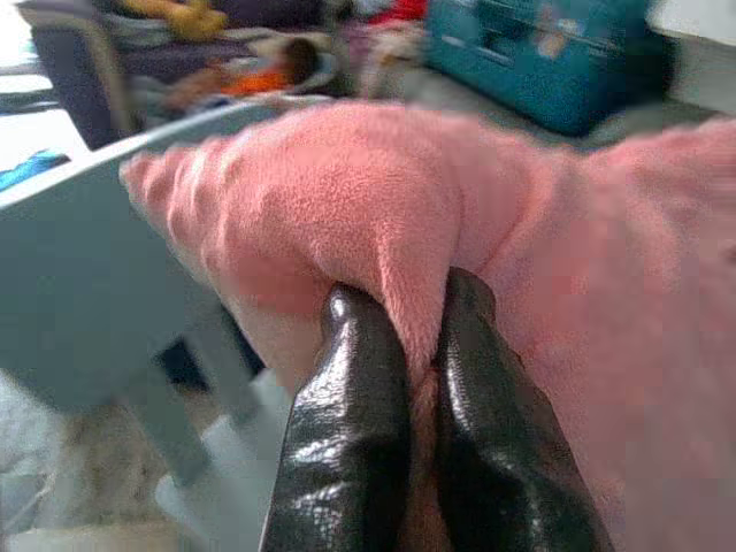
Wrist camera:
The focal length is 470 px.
Input: nearer the camera? the spot at pixel (316,177) or the spot at pixel (136,473)
(1) the spot at pixel (136,473) (2) the spot at pixel (316,177)
Output: (2)
Input: Distance of the spot at pixel (293,345) from camera < 8 inches?
(1) Yes (2) No
Output: (1)
Input: Less than 40 inches from the camera: is that where the spot at pixel (193,516) is?
(1) No (2) Yes
Output: (2)
Input: How far into the scene is the spot at pixel (436,215), counting from the camera?
(1) 3 inches (2) 2 inches (3) 10 inches (4) 6 inches
Output: (1)
